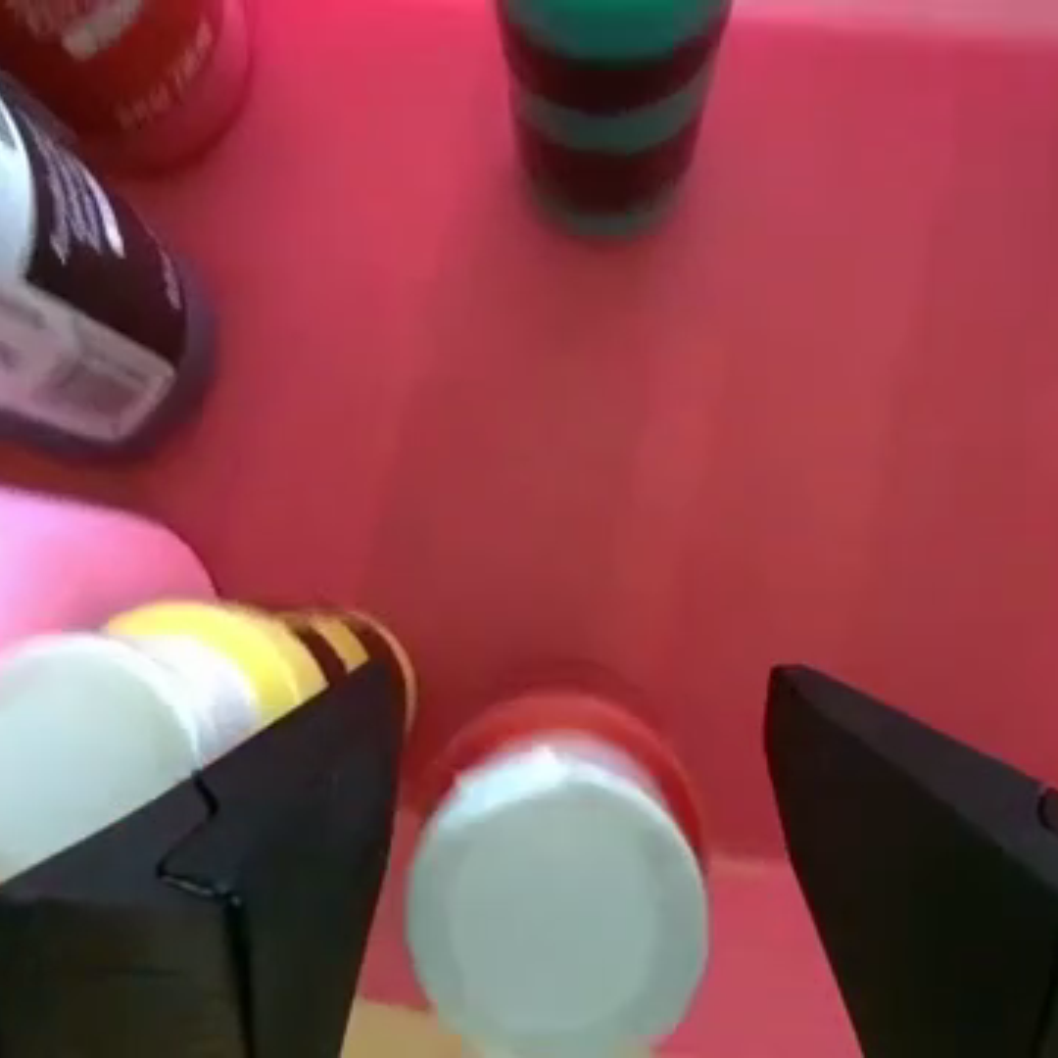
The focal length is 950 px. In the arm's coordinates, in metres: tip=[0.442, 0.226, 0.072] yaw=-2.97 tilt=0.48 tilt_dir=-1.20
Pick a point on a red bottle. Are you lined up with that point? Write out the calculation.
Red bottle: at (545, 865)
Spot straight below the gripper: (581, 704)
Error right in the image ≈ -0.003 m
Error up in the image ≈ -0.012 m
Image right, in the arm's axes = (cos(yaw), sin(yaw)) = (cos(-2.97), sin(-2.97)) = (-0.985, -0.171)
Image up, in the arm's axes = (-sin(yaw), cos(yaw)) = (0.171, -0.985)
Move = error right * image right + error up * image up = -0.003 * (-0.985, -0.171) + (-0.012) * (0.171, -0.985) = (0.001, 0.012) m
Target = tip + move = (0.442, 0.226) + (0.001, 0.012) = (0.443, 0.238) m
Length of the move = sqrt(0.001^2 + 0.012^2) = 0.012 m
Lined up (within 0.02 m)? 0.012 < 0.02, so yes
